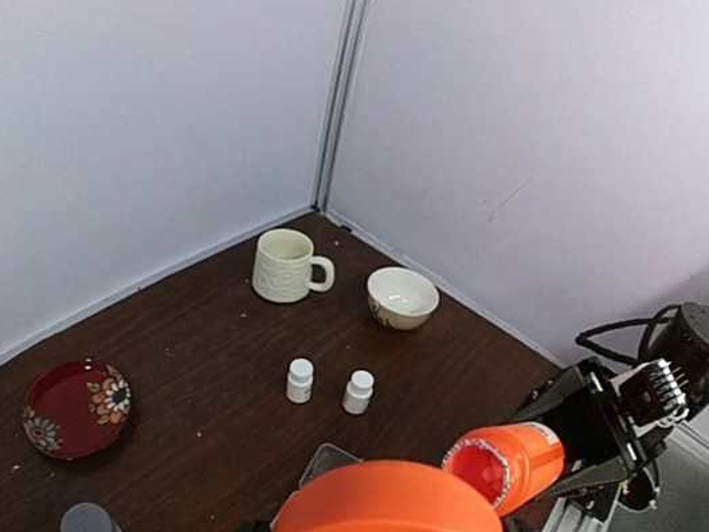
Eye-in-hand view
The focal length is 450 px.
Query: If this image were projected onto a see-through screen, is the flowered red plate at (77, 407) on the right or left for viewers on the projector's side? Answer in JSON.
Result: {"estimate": "left"}
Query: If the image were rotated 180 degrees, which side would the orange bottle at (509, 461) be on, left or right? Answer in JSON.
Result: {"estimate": "left"}
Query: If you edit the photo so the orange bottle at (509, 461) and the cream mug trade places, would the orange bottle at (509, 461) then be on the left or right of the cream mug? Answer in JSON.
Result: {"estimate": "left"}
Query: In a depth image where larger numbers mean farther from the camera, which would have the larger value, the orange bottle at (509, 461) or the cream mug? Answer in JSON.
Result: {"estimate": "the cream mug"}
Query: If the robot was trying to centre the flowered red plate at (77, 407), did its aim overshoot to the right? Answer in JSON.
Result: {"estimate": "yes"}
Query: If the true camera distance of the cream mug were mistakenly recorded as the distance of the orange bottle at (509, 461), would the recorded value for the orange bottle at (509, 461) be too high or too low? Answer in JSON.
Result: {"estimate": "too high"}
